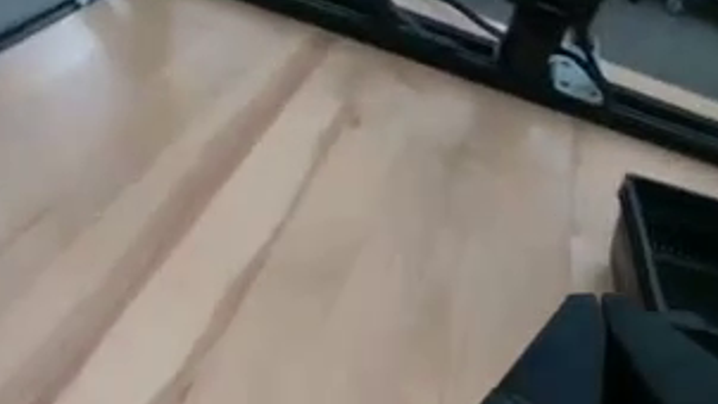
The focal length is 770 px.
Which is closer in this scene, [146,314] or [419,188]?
[146,314]

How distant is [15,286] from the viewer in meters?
0.40

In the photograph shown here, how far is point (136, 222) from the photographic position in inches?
17.87

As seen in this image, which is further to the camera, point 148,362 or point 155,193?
point 155,193

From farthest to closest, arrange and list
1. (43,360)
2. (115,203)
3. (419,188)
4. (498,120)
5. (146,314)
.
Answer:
(498,120)
(419,188)
(115,203)
(146,314)
(43,360)

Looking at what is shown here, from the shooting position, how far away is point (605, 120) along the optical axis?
698 mm

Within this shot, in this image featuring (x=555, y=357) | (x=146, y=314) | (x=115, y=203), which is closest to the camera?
(x=555, y=357)

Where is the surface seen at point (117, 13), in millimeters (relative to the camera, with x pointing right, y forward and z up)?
(-181, 646, 147)

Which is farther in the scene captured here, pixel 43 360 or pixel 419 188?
pixel 419 188

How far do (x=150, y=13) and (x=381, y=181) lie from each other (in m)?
0.26

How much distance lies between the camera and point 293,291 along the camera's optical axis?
434 millimetres

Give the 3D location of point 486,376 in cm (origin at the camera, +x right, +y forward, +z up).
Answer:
(6.8, 41.1, -9.3)

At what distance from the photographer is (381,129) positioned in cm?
59.9

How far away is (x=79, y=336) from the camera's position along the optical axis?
38.2 centimetres

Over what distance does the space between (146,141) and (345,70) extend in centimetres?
20.1

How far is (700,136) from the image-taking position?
696 mm

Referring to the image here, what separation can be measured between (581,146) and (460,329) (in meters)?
0.29

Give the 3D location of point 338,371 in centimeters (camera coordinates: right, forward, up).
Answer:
(-0.8, 39.5, -8.4)

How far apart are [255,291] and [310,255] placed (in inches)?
1.77

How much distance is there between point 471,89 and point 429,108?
0.07 m

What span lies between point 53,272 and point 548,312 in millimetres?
268

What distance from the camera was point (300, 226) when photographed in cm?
48.0

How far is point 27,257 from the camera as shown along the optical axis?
41.6 cm
